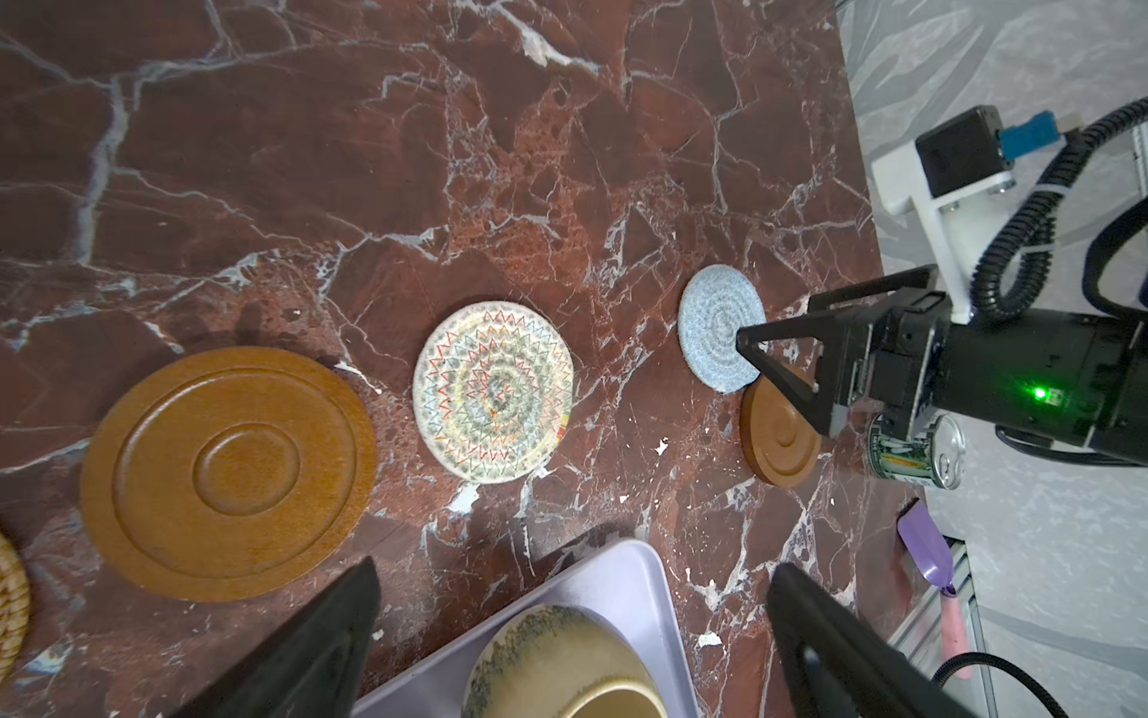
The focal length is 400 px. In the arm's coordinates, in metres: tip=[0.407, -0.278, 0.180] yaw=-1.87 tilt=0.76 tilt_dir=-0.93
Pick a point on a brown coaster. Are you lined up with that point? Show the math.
Brown coaster: pixel (229, 467)
Spot straight below the gripper: (434, 479)
Offset right in the picture: about -0.095 m
Offset up in the picture: about 0.014 m
Picture right, in the arm's axes = (cos(yaw), sin(yaw)) = (cos(-1.87), sin(-1.87)) = (-0.295, -0.956)
Picture up, in the arm's axes = (-sin(yaw), cos(yaw)) = (0.956, -0.295)
Move = offset right * picture right + offset up * picture up = -0.095 * (-0.295, -0.956) + 0.014 * (0.956, -0.295) = (0.041, 0.087) m
Goal = tip + move = (0.407, -0.278) + (0.041, 0.087) = (0.448, -0.191) m
Distance to move = sqrt(0.041^2 + 0.087^2) = 0.096 m
Lined up (within 0.02 m)? 0.096 >= 0.02, so no
